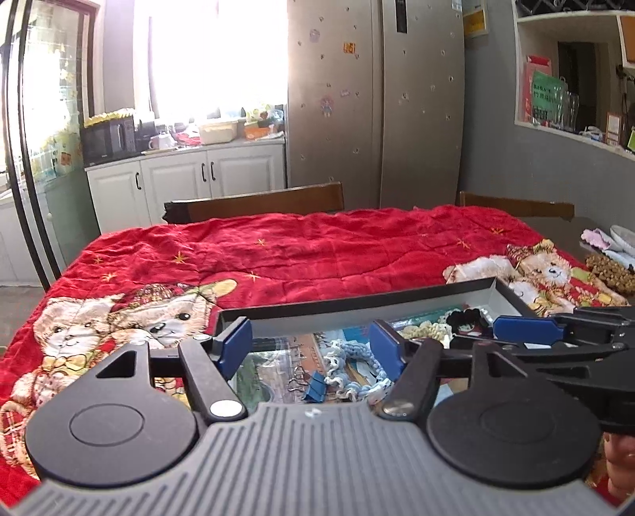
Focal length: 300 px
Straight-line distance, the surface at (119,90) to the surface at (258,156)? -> 51 inches
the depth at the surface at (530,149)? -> 38 inches
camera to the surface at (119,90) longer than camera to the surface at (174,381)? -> yes
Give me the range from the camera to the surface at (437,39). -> 43 inches
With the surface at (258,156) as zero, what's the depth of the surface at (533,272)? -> -50 inches
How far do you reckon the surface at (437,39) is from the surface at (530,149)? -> 28 inches
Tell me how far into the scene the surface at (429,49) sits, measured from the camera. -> 44 inches
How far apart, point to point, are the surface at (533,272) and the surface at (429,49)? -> 51 inches
